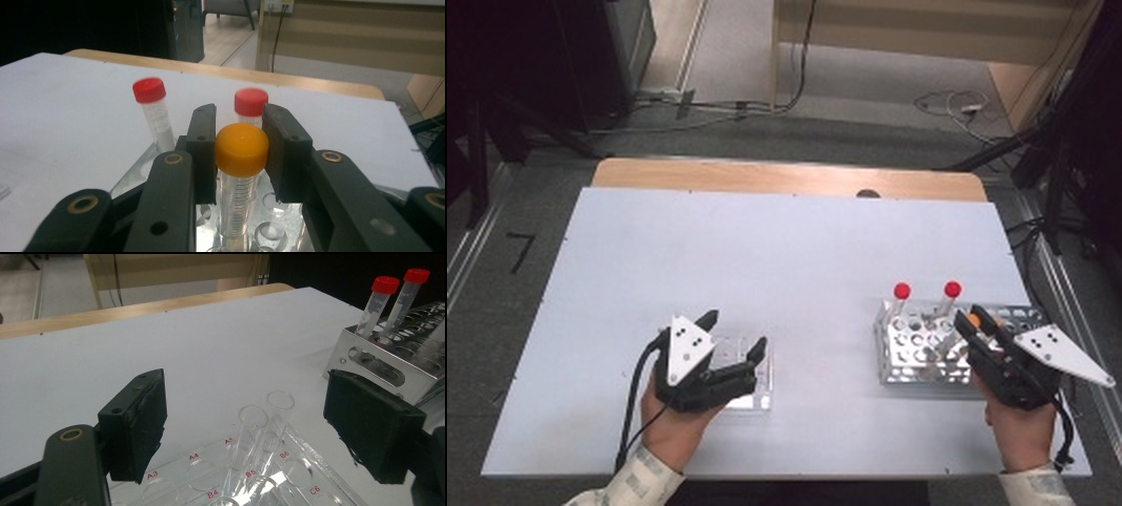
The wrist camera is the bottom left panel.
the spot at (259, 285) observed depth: 179.9 cm
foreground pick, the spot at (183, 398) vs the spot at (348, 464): the spot at (348, 464)
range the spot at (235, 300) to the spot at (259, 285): 144.2 cm
